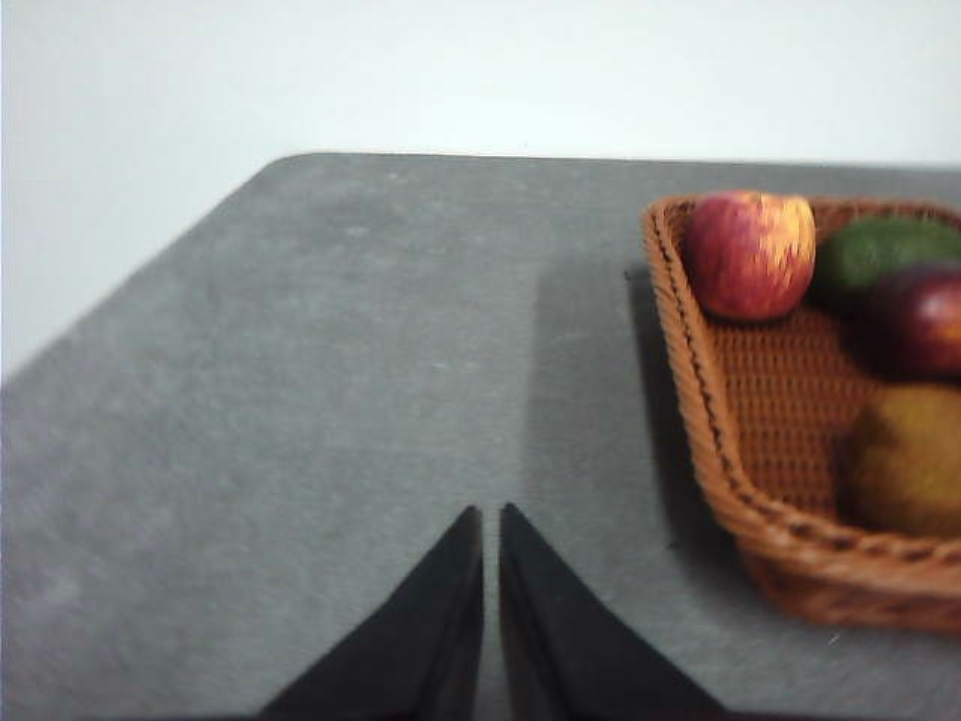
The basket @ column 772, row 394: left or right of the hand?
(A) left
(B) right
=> B
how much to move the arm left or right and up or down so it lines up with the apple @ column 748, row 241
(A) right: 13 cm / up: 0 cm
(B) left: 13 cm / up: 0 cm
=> A
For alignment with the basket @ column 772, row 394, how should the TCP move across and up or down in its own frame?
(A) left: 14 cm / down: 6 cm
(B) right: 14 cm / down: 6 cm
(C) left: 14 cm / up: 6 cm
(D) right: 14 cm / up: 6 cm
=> B
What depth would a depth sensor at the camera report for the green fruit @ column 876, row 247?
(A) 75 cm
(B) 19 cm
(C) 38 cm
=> C
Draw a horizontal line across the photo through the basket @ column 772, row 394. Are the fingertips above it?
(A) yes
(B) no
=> B
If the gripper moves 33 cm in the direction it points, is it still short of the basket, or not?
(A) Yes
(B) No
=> B
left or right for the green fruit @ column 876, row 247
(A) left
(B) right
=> B
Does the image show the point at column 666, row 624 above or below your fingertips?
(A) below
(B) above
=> A
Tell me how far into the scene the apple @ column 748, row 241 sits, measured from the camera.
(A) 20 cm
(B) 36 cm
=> B
